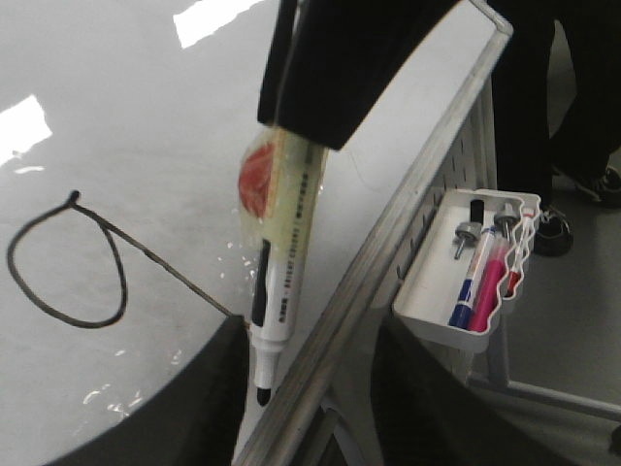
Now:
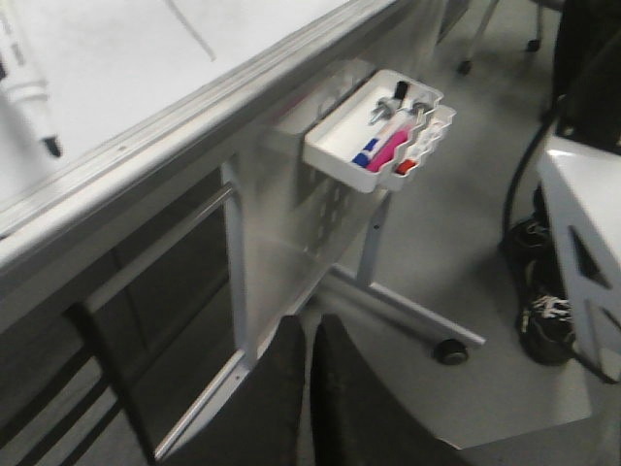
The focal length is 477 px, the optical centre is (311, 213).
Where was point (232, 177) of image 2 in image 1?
[331, 404]
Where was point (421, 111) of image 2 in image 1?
[507, 225]
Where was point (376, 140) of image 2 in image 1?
[470, 280]
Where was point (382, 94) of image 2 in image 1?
[458, 217]
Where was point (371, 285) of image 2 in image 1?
[508, 385]
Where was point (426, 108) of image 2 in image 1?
[511, 220]
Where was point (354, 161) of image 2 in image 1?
[454, 319]
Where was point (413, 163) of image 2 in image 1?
[518, 275]
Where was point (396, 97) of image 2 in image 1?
[474, 220]
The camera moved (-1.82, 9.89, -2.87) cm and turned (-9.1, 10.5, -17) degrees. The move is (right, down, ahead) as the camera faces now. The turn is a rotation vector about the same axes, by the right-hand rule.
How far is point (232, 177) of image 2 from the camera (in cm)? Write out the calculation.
In image 1: (331, 404)
Lens distortion: small
Corrected for the turn = (331, 404) rotated by (9.1, -10.5, 17) degrees = (201, 309)
Parallax in y = 309 - 177 = 132 px
Pixels from centre = 309 - 213 = 96 px
Depth = (focal length * move down - pixels from centre * move ahead) / parallax = (477 * 9.89 - 96 * (-2.87)) / 132 = (4717.53 - (-275.52)) / 132 = 4993.05 / 132 = 37.8 cm
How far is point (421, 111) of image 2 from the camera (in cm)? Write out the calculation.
In image 1: (507, 225)
Lens distortion: small
Corrected for the turn = (507, 225) rotated by (9.1, -10.5, 17) degrees = (412, 193)
Parallax in y = 193 - 111 = 82 px
Pixels from centre = 193 - 213 = -20 px
Depth = (focal length * move down - pixels from centre * move ahead) / parallax = (477 * 9.89 - (-20) * (-2.87)) / 82 = (4717.53 - 57.4) / 82 = 4660.13 / 82 = 56.8 cm
